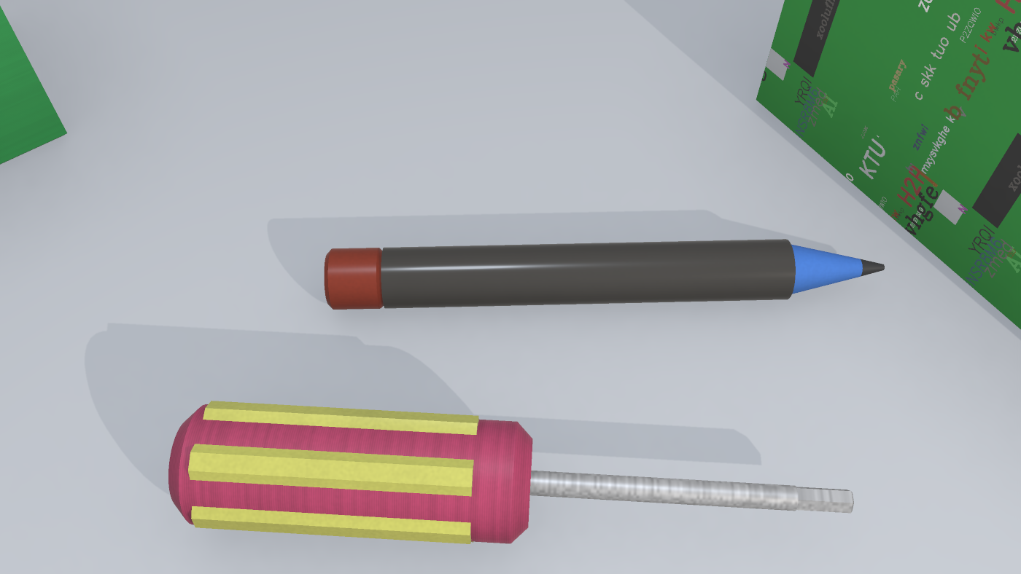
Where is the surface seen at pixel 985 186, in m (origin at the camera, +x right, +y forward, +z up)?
(0.098, 0.199, 0.021)

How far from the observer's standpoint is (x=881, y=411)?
0.652 feet

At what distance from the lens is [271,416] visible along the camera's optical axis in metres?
0.173

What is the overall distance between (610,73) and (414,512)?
0.138m

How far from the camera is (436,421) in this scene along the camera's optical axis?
17.2 cm

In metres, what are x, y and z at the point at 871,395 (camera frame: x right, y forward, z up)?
(0.075, 0.201, -0.023)

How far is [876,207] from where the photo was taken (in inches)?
9.06

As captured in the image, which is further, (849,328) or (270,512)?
(849,328)

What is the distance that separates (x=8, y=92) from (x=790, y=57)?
0.605 ft

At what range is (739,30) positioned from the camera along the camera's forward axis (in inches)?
10.51

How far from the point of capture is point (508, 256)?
0.205m

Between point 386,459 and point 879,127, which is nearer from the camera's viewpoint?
point 386,459

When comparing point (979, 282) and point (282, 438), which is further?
point (979, 282)

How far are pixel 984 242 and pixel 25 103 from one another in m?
0.220

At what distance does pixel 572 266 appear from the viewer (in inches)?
8.03

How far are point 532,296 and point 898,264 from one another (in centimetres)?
8.6

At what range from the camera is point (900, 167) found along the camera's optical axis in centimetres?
21.8

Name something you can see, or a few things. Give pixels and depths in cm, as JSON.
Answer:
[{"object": "screwdriver", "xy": [403, 476], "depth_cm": 16.5}]
